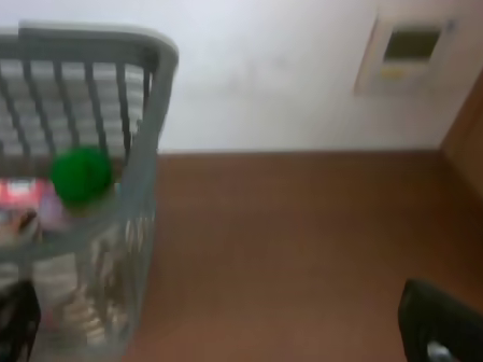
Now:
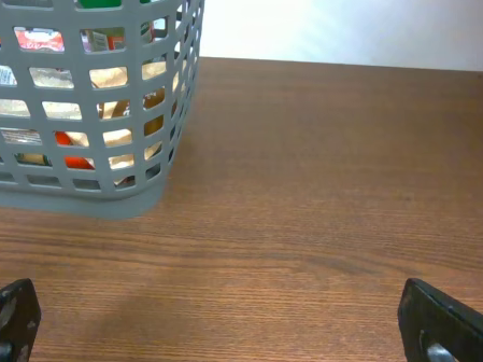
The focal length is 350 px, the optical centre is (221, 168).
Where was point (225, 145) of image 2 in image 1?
[181, 269]
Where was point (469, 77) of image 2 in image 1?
[394, 157]
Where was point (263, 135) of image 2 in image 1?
[212, 252]
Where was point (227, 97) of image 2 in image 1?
[183, 206]
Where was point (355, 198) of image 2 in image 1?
[283, 319]
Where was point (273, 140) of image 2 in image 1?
[221, 258]
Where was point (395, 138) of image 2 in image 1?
[322, 244]
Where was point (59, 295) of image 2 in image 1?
out of view
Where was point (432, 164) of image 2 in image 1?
[349, 272]
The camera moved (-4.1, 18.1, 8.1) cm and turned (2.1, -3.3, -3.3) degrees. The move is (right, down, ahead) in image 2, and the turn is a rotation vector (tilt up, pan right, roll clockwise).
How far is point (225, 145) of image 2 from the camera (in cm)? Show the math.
Same point in image 1: (181, 269)
Lens distortion: small
With the camera's turn undone = (181, 269) rotated by (-2.1, 3.3, 3.3) degrees = (195, 281)
Parallax in y = 281 − 145 = 136 px
Pixels from centre = 281 − 168 = 113 px
Depth = (focal length × move down − pixels from centre × move ahead) / parallax = (350 × 18.1 − 113 × 8.1) / 136 = (6335 − 915.3) / 136 = 5419.7 / 136 = 39.9 cm
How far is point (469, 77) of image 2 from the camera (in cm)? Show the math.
Same point in image 1: (394, 157)
Lens distortion: small
With the camera's turn undone = (394, 157) rotated by (-2.1, 3.3, 3.3) degrees = (420, 181)
Parallax in y = 181 − 77 = 104 px
Pixels from centre = 181 − 168 = 13 px
Depth = (focal length × move down − pixels from centre × move ahead) / parallax = (350 × 18.1 − 13 × 8.1) / 104 = (6335 − 105.3) / 104 = 6229.7 / 104 = 59.9 cm
